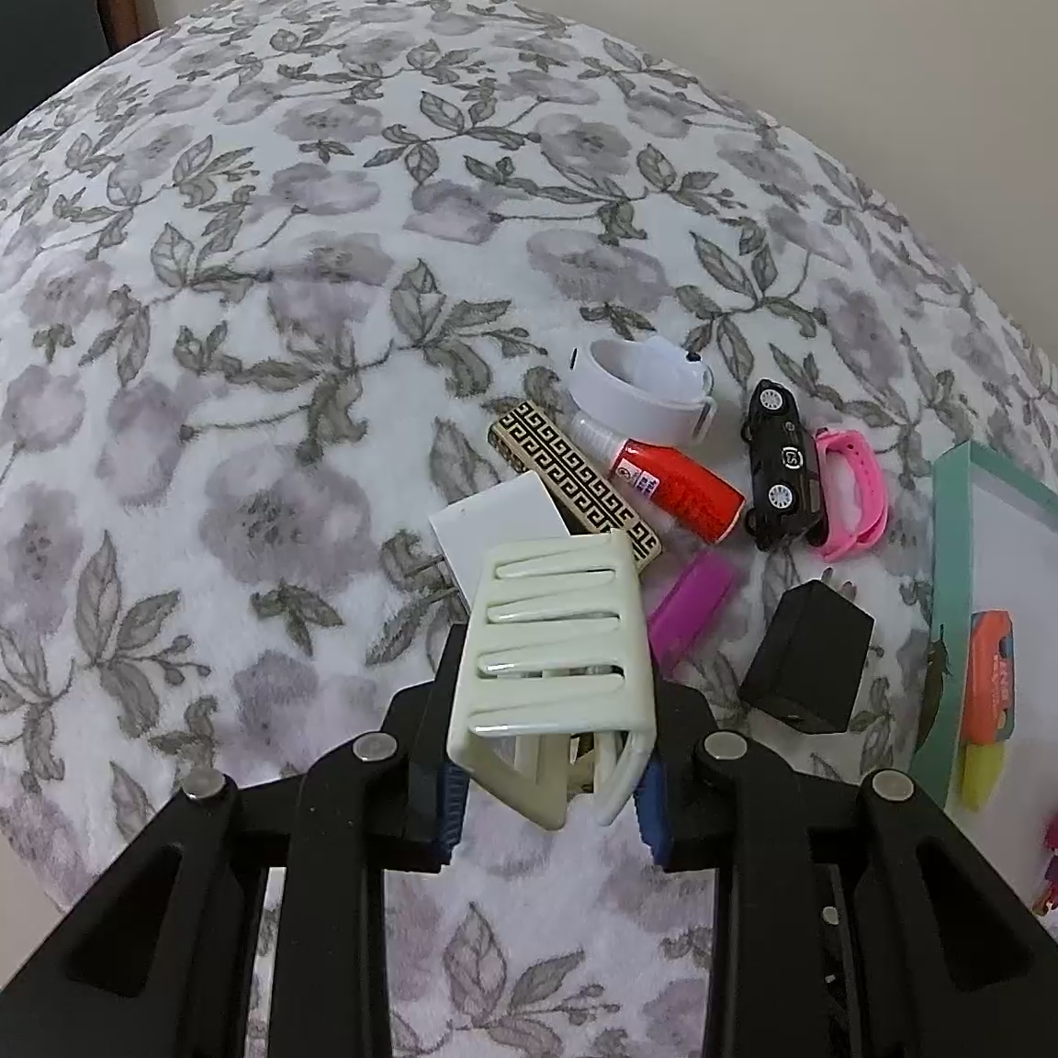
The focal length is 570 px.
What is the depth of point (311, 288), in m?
0.238
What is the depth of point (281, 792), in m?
0.072
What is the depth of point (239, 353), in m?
0.222
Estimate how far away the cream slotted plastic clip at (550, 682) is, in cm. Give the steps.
True size ≈ 3.0 cm
Opposite edges: (455, 693), (650, 672)
Apparent size = √((650 − 455)² + (693 − 672)²) = 196 px
Depth = focal length × true size ÷ apparent size = 570 × 3.0 ÷ 196 = 8.7 cm
